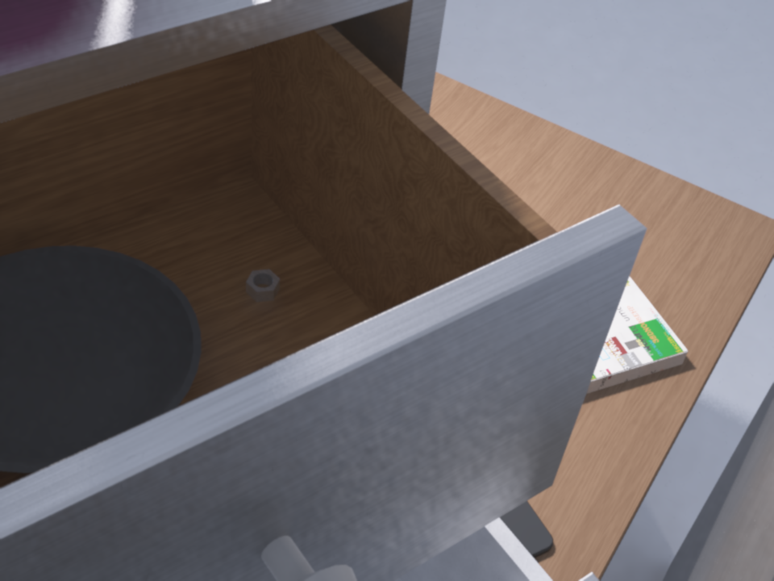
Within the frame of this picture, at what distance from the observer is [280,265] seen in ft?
1.58

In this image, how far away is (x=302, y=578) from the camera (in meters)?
0.29

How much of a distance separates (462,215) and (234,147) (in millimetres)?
164

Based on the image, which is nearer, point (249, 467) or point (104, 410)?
point (249, 467)

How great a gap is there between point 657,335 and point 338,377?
0.91 m

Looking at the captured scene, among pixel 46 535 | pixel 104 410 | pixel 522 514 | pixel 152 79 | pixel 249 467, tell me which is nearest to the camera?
pixel 46 535

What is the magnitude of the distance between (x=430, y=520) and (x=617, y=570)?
154.1 cm

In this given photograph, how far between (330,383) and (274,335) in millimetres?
189

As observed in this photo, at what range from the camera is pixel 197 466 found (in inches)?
10.06

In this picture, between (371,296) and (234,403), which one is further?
(371,296)

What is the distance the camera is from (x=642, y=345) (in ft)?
3.65

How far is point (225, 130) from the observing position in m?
0.49

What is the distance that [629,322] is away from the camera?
113.3cm

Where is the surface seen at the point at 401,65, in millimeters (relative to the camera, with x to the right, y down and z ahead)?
(6, -86, 409)

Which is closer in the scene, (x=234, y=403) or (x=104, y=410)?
(x=234, y=403)

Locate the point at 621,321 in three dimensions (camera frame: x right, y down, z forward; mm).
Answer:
(248, 33, 1133)

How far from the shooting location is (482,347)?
0.30 m

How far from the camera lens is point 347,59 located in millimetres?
406

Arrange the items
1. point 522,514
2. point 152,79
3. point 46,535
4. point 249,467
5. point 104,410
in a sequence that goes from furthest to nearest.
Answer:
point 522,514
point 152,79
point 104,410
point 249,467
point 46,535

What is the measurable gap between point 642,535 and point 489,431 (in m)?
1.61

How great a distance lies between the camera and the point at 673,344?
111.7 centimetres

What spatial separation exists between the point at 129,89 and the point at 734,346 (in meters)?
1.94

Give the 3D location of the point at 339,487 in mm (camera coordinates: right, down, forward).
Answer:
(-14, 57, 308)
